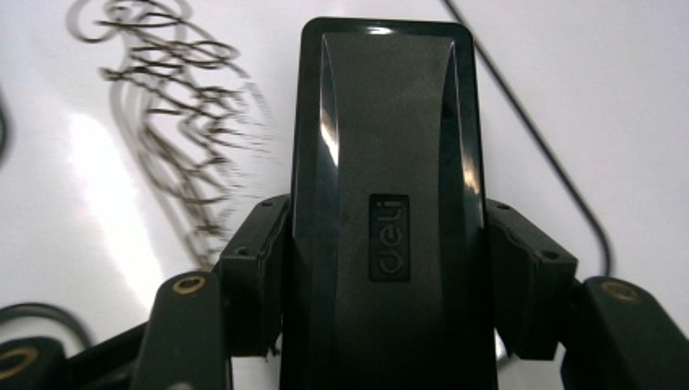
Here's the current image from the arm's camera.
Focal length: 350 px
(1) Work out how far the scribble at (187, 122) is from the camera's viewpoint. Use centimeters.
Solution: approx. 11.7 centimeters
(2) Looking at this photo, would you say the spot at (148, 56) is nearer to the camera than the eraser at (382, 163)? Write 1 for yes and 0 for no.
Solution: 0
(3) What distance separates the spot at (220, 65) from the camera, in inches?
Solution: approx. 4.9 inches
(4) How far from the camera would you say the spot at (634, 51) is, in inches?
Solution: approx. 5.9 inches
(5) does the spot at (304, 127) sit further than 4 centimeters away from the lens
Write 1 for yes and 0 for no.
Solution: 1
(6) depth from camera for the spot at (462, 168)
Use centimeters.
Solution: approx. 7.9 centimeters
